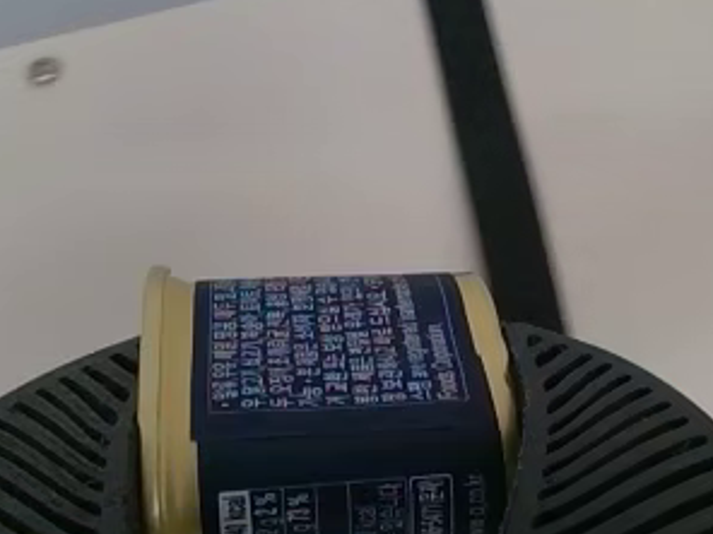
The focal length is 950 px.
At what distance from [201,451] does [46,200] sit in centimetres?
29.8

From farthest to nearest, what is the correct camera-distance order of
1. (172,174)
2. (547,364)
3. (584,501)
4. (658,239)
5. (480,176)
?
(172,174) > (480,176) > (658,239) > (547,364) > (584,501)

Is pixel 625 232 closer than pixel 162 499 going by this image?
No

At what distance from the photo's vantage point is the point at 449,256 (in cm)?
33.1

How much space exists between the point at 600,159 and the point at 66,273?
201mm

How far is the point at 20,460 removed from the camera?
0.098 meters

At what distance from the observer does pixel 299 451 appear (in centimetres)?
10.3

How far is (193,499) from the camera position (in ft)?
0.334

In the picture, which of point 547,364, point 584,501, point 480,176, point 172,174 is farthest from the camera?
point 172,174

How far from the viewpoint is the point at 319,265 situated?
1.122 feet

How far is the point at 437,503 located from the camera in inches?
4.13

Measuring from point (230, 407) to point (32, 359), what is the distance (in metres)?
0.262

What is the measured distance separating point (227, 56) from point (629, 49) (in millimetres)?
158

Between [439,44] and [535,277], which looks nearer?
[535,277]

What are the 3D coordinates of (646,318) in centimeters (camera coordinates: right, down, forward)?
(9.6, 1.7, 30.7)

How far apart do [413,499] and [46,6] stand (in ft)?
1.338

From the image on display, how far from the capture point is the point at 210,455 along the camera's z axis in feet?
0.336

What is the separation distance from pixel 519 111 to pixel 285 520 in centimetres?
27.2

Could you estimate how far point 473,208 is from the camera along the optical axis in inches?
13.28

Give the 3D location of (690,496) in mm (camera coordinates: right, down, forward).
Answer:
(32, 22, 88)

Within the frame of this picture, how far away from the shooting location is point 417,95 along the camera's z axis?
366mm

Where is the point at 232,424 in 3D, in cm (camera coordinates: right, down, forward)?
(-1.4, 1.8, 10.5)

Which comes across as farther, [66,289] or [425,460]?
[66,289]
